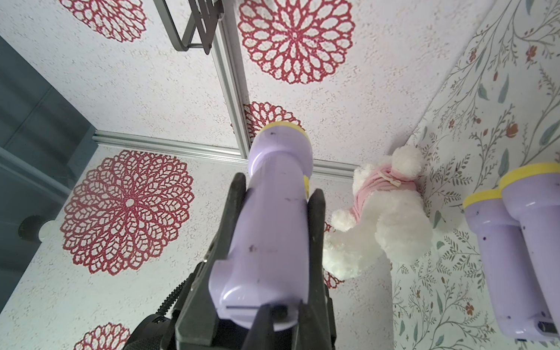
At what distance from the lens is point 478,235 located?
9.68 inches

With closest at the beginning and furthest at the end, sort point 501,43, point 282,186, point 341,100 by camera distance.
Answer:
point 282,186 < point 501,43 < point 341,100

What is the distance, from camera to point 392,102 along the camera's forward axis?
0.535m

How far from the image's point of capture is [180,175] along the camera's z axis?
0.799 metres

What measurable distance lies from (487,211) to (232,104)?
0.505 meters

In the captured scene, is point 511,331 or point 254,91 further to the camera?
point 254,91

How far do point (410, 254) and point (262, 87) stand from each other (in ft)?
1.405

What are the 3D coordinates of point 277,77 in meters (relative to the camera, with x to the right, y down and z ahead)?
(-0.006, -0.195, 0.539)

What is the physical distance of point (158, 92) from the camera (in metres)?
0.640

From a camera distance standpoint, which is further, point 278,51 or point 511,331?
point 278,51

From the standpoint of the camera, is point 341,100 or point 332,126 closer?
point 341,100

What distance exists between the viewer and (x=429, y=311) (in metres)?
0.391

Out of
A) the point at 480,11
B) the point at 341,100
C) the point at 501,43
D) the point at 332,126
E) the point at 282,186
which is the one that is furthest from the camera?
the point at 332,126

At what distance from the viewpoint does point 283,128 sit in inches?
6.12

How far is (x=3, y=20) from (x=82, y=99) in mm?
208

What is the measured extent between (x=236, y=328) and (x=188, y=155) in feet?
2.487

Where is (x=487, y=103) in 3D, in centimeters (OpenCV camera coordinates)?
(26.6, -8.5, 31.4)

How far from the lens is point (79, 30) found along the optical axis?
52.5 centimetres

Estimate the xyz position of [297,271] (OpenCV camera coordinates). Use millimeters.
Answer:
(7, 35, 96)

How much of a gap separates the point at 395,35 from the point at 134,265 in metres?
0.781

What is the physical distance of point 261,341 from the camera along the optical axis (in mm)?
73

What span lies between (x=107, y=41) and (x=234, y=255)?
0.628 m

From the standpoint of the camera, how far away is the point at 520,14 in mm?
278
